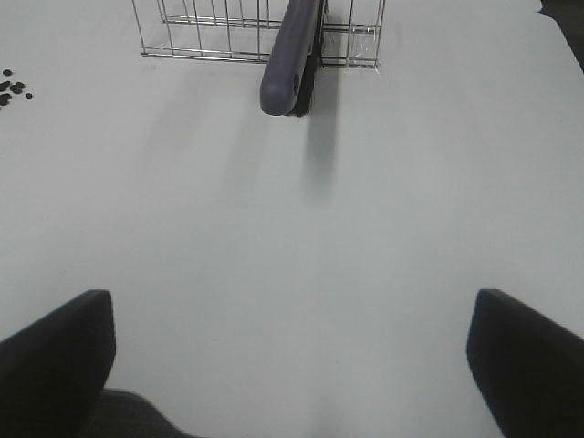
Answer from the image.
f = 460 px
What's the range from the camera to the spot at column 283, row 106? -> 34.0cm
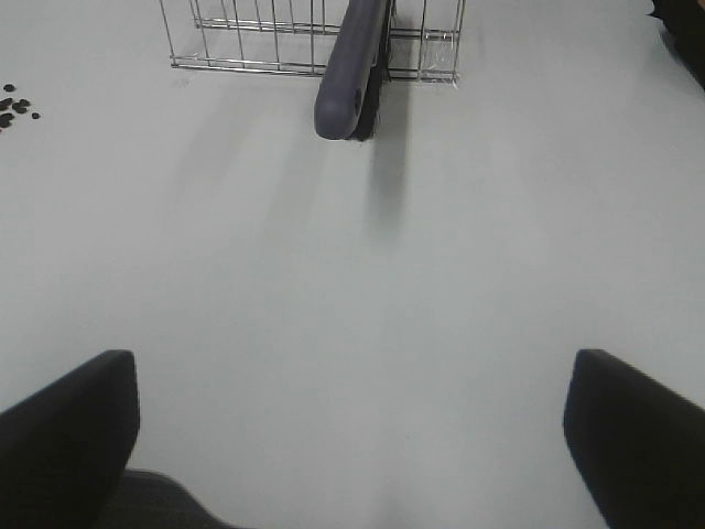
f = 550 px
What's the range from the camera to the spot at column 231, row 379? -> 36.2cm
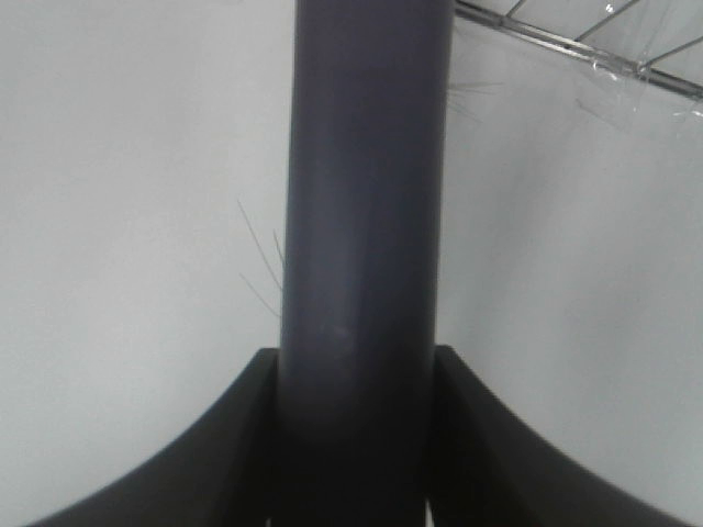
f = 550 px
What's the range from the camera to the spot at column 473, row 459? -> 8.4cm
